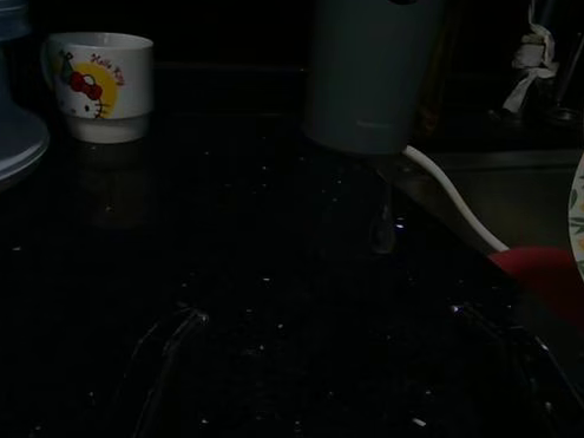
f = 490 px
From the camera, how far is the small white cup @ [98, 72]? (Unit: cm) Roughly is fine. Approx. 38 centimetres.
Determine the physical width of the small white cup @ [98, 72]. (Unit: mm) Approx. 80 millimetres.
